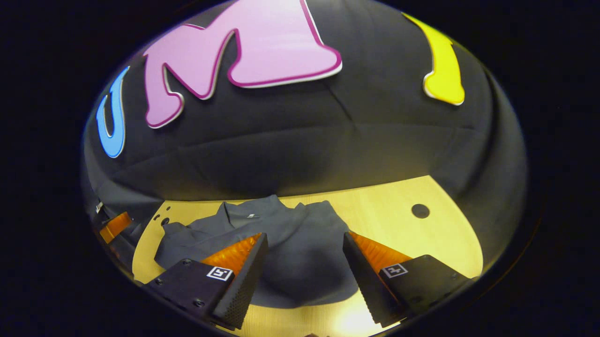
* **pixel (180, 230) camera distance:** 309 mm
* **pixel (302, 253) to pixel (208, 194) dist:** 339 mm
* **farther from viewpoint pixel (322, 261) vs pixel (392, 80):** Pixel (322, 261)
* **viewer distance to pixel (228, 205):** 396 mm
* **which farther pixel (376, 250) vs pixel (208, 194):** Pixel (208, 194)
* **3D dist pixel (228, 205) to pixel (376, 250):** 410 mm
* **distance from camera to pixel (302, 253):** 244 mm
